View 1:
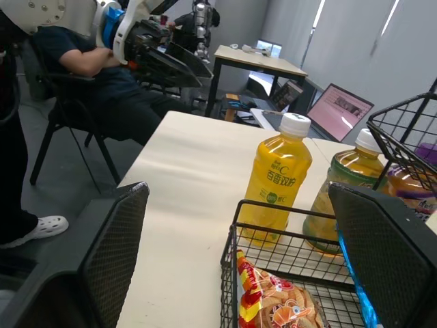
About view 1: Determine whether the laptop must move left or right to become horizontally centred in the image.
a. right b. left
b
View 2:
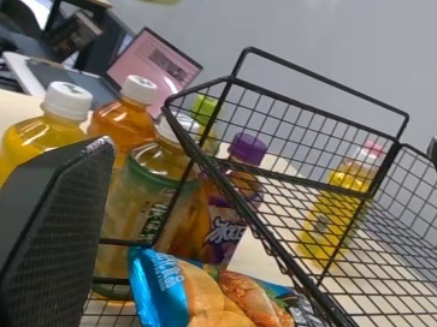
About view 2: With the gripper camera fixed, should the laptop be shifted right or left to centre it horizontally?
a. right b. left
a
